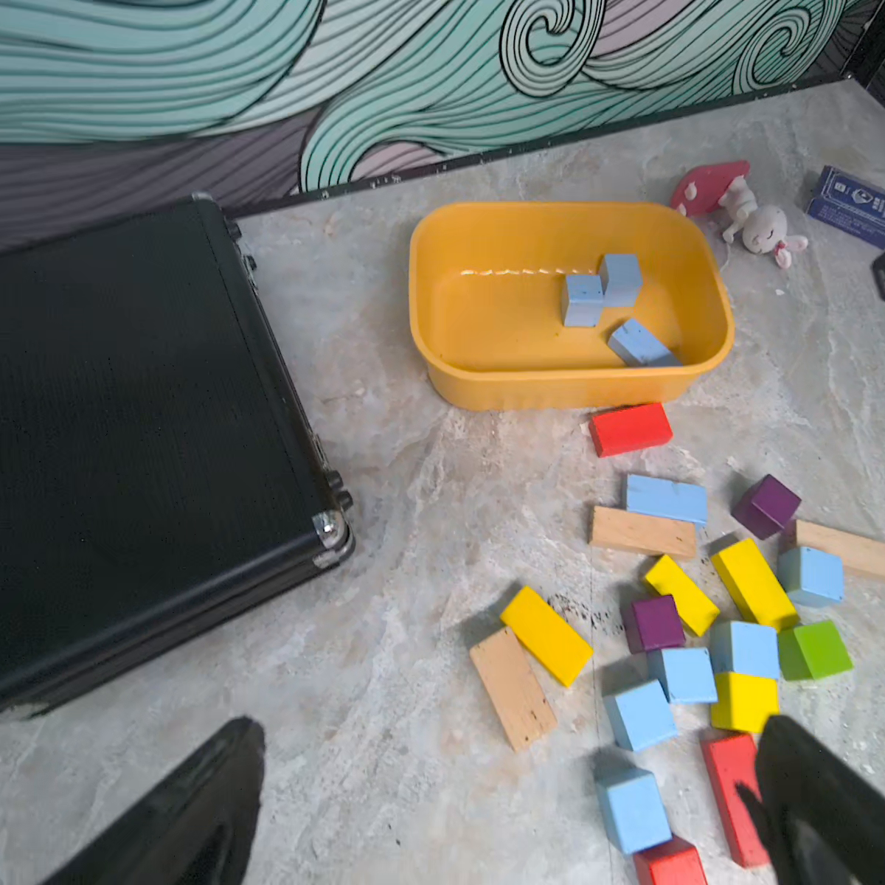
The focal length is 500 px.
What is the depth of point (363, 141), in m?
0.506
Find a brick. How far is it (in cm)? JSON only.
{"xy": [544, 634], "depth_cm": 32.6}
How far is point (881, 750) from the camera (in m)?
0.325
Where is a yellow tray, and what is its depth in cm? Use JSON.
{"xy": [490, 253], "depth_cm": 44.5}
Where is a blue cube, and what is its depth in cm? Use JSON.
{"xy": [643, 720], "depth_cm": 29.5}
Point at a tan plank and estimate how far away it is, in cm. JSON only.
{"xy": [500, 658], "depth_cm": 30.3}
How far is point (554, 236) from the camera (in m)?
0.437
